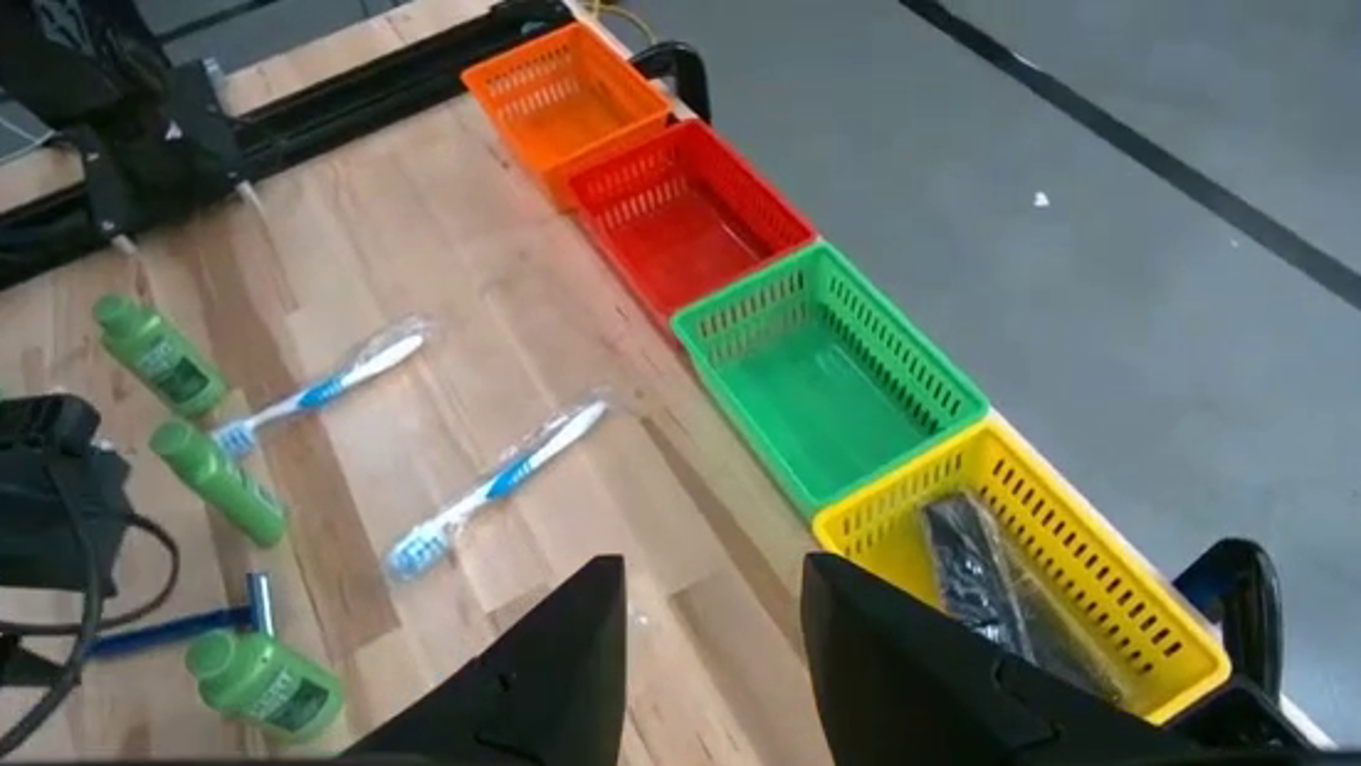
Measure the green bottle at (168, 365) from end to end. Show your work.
Actual size: about 9.5 cm
Endpoints: (101, 298), (211, 409)
Size in the image = sqrt((211 - 101)^2 + (409 - 298)^2) = 156 px
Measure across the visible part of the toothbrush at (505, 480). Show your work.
Actual size: about 16.6 cm
Endpoints: (390, 573), (606, 400)
Size in the image = sqrt((606 - 390)^2 + (573 - 400)^2) = 277 px
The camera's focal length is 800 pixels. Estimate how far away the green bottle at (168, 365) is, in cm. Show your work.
Distance = focal length * actual size / size in the image = 800 * 9.5 / 156 = 48.7 cm
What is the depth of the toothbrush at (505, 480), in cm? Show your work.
Distance = focal length * actual size / size in the image = 800 * 16.6 / 277 = 47.9 cm
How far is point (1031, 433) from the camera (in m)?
1.402
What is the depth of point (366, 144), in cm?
69.7
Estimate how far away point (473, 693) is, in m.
0.067
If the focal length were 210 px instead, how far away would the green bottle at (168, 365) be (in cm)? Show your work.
Distance = focal length * actual size / size in the image = 210 * 9.5 / 156 = 12.8 cm
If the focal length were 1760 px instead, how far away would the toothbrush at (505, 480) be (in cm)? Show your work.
Distance = focal length * actual size / size in the image = 1760 * 16.6 / 277 = 105.5 cm
